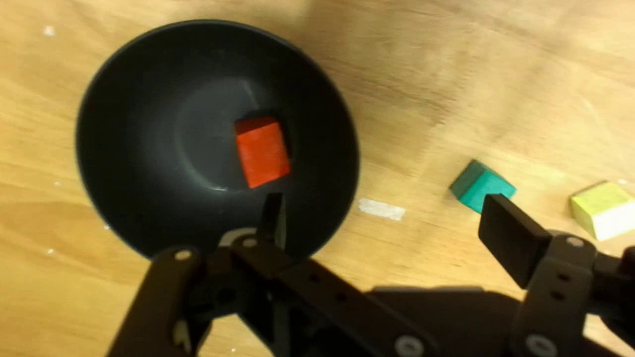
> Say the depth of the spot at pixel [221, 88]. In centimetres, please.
26.9
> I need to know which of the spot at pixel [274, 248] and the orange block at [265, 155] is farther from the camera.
orange block at [265, 155]
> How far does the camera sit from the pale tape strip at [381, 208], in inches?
12.4
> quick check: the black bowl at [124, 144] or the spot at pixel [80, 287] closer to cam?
black bowl at [124, 144]
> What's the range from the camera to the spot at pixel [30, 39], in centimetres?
25.9
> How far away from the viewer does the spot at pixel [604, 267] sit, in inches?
4.4
